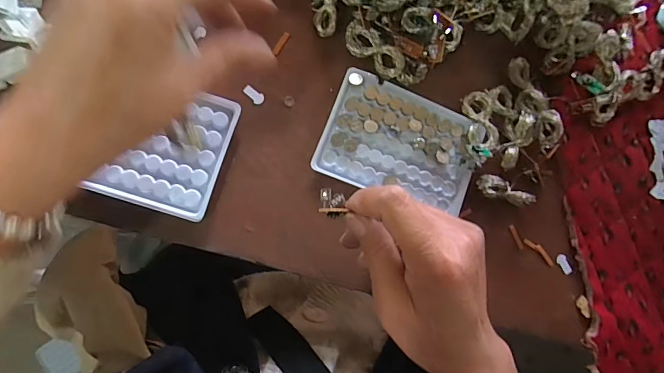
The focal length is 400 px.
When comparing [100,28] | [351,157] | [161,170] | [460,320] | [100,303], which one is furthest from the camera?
[100,303]

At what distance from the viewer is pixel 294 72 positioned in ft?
1.080

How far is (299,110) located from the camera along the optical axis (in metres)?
0.326

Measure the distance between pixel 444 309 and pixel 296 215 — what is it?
141 mm

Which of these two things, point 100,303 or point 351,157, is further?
point 100,303

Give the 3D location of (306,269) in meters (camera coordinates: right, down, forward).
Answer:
(-0.020, 0.065, 0.314)

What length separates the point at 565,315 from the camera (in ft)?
1.146

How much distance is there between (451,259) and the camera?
0.695ft

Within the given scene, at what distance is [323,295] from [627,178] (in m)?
0.308

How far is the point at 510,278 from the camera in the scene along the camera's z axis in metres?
0.351

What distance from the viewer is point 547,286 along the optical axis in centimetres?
35.0

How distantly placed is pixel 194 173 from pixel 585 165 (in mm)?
330

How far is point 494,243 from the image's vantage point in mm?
350

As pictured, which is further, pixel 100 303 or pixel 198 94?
pixel 100 303

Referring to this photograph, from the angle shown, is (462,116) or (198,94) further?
(462,116)

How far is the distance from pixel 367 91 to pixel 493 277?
198mm

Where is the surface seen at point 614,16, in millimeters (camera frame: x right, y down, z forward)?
(258, -155, 363)

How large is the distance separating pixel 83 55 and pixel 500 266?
13.31 inches

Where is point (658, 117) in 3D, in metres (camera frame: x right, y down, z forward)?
(0.297, -0.062, 0.360)

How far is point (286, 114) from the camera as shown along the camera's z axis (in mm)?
326

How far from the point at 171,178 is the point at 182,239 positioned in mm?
47

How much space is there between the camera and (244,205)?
0.313 meters

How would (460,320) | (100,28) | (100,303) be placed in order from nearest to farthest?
1. (100,28)
2. (460,320)
3. (100,303)
